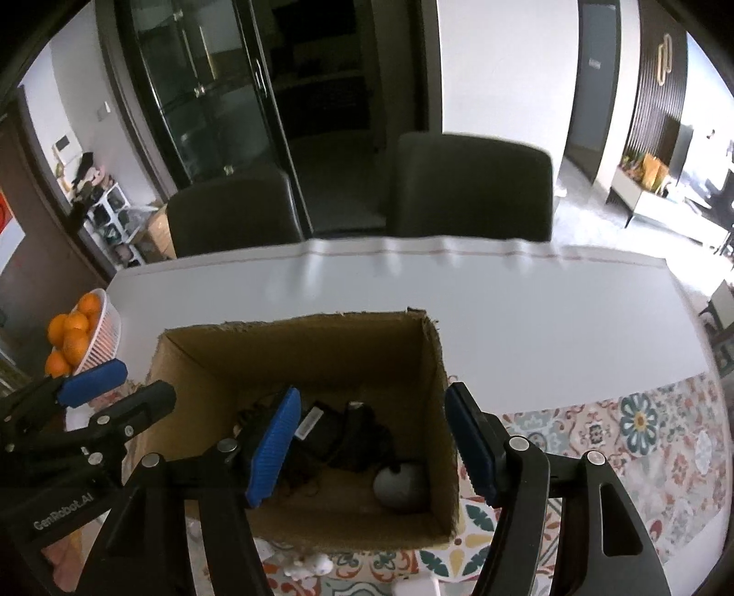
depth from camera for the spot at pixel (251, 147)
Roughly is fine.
45 in
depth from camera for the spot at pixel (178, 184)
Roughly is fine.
50 in
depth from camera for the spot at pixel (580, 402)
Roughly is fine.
11 in
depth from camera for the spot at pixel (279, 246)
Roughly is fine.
19 in
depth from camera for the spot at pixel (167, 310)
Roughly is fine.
17 in
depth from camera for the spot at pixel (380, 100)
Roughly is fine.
42 in
